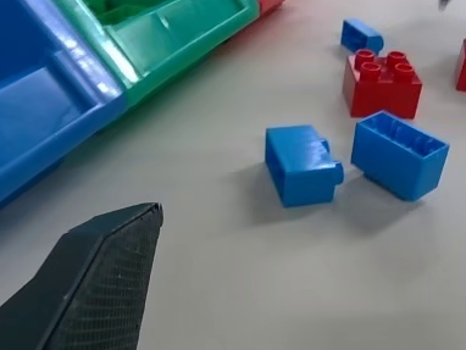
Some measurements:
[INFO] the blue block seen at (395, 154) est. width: 0.026 metres
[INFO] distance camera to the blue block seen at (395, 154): 0.177 metres
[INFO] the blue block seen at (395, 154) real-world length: 0.036 metres
